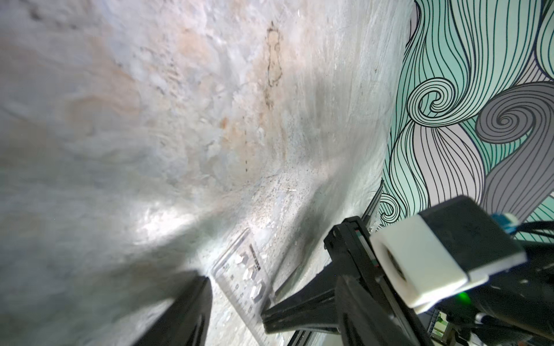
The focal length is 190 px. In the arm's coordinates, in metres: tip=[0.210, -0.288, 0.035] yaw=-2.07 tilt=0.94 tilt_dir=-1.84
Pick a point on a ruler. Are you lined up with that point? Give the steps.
Ruler: pixel (239, 273)
Where the gripper would land if lowered straight down: (231, 260)
Gap right in the picture ~ 0.006 m
Gap up in the picture ~ -0.013 m
Picture right, in the arm's axes = (cos(yaw), sin(yaw)) = (cos(-2.07), sin(-2.07)) = (-0.479, -0.878)
Picture up, in the arm's axes = (-sin(yaw), cos(yaw)) = (0.878, -0.479)
Move = gap right * picture right + gap up * picture up = 0.006 * (-0.479, -0.878) + (-0.013) * (0.878, -0.479) = (-0.014, 0.001) m
Target = tip + move = (0.210, -0.288) + (-0.014, 0.001) = (0.196, -0.287) m
Distance to move = sqrt((-0.014)**2 + 0.001**2) = 0.014 m
Lined up (within 0.02 m)? 0.014 < 0.02, so yes
